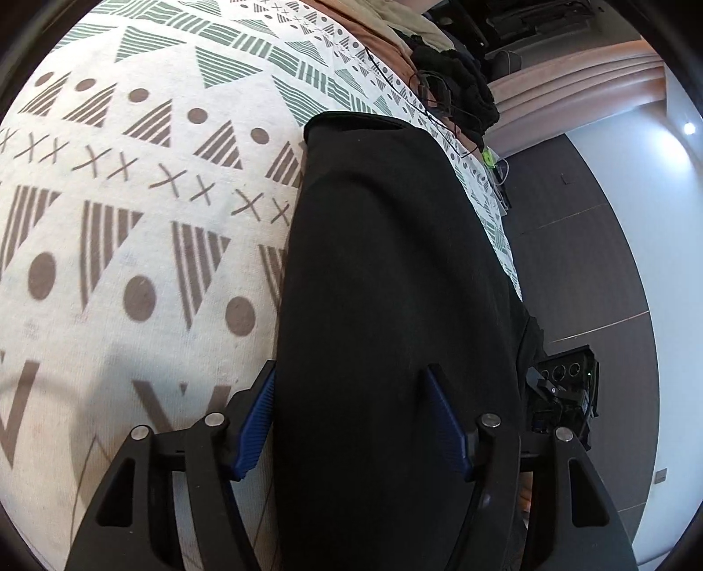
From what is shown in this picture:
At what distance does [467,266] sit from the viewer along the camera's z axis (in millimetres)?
135

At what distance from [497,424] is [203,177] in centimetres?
16.4

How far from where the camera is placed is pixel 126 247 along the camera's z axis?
80 mm

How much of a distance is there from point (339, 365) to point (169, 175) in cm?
12.0

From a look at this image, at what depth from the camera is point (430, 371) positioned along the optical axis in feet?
0.343

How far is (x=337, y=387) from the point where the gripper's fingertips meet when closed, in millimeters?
32

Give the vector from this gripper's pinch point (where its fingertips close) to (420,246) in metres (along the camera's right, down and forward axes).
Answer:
(0.036, -0.060, 0.003)

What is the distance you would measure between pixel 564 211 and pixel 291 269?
1.830m

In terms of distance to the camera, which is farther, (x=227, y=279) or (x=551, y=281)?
(x=551, y=281)

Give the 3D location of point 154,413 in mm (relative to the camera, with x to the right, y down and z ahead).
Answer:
(-72, 43, 73)

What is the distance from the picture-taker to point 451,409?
0.081 meters

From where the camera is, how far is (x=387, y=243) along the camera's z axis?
0.413 feet

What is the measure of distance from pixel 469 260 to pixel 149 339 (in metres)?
0.156

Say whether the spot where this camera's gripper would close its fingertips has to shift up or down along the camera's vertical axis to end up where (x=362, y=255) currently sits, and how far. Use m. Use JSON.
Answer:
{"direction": "up", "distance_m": 0.053}

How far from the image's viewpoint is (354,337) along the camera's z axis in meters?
0.106

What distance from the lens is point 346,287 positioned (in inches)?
4.40

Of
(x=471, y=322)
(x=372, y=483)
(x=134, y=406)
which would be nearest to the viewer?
(x=134, y=406)

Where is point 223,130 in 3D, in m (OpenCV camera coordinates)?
(-0.078, -0.102, 0.130)

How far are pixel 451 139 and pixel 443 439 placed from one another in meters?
0.741

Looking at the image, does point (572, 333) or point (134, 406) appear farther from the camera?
point (572, 333)

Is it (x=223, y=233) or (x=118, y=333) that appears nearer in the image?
(x=118, y=333)

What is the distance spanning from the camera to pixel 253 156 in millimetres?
142

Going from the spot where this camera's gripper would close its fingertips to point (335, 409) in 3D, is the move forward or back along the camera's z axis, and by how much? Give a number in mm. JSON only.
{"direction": "back", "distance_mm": 34}

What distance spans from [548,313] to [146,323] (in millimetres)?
1689

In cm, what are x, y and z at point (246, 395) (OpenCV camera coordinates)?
(-3.7, 3.5, 8.6)

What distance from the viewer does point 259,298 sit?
0.401ft

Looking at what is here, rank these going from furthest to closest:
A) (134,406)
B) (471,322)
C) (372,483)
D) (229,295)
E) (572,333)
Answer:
1. (572,333)
2. (471,322)
3. (229,295)
4. (372,483)
5. (134,406)
